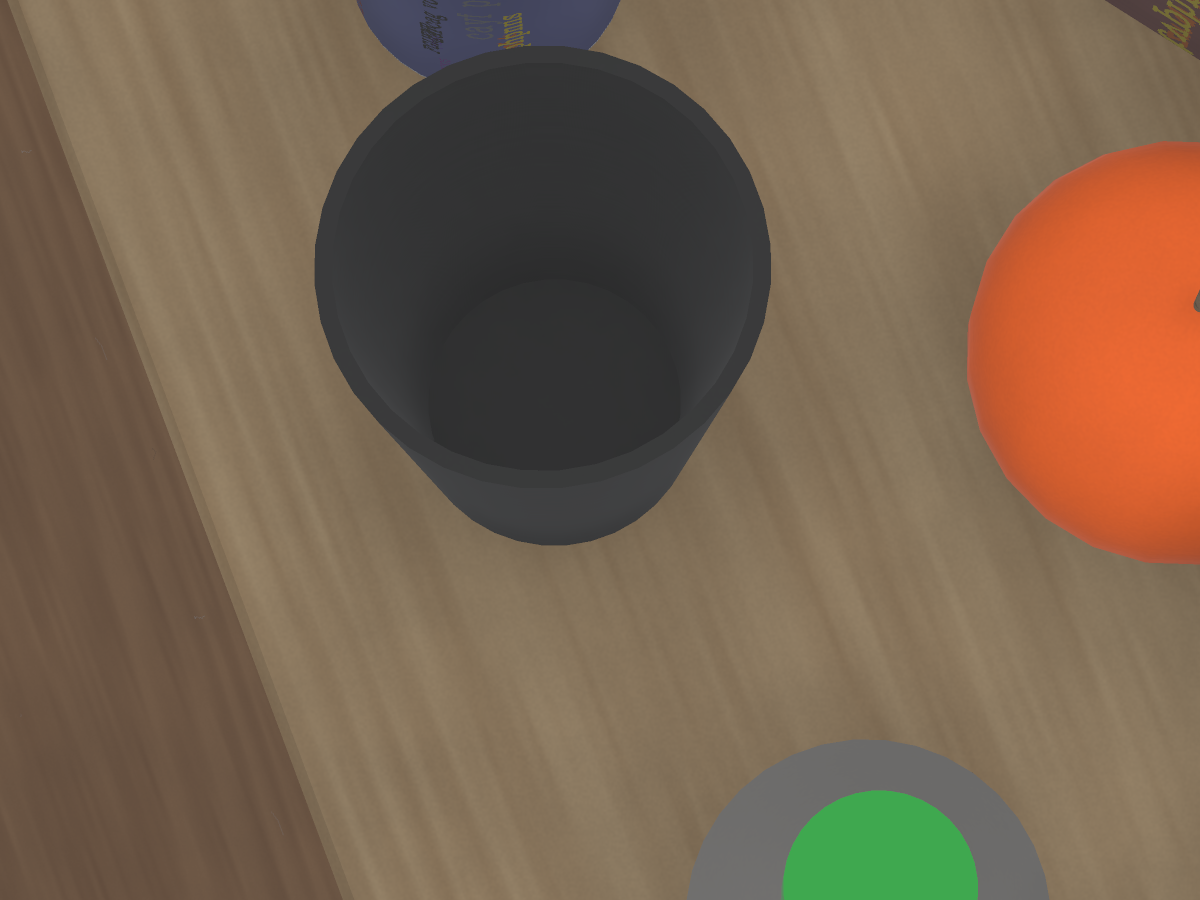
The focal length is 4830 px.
the cup @ (544, 284) observed depth	90.6 cm
camera range to pixel (388, 315)	85.5 cm
pixel (1055, 750) depth estimate	89.0 cm
depth at pixel (449, 1)	86.1 cm
depth at pixel (1127, 402)	83.6 cm
pixel (402, 324) depth (from camera)	86.9 cm
camera depth of pixel (802, 288)	90.9 cm
